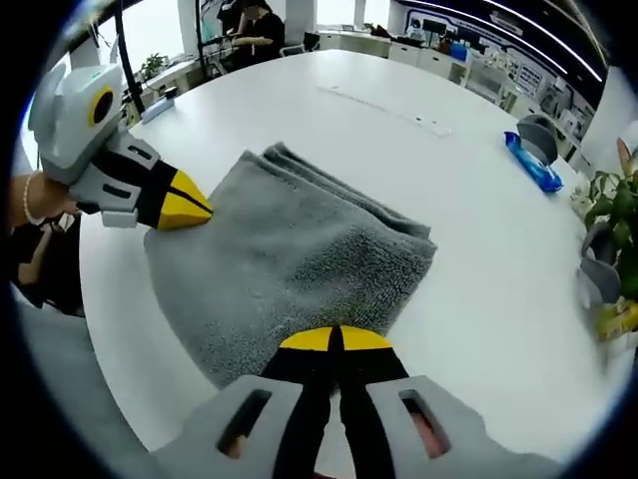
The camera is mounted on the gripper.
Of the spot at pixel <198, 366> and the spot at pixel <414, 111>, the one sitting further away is the spot at pixel <414, 111>.
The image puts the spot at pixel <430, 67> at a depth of 149.4 cm.
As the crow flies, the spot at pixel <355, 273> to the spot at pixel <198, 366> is 13.6 cm.
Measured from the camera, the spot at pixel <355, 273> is 11.7 cm away.
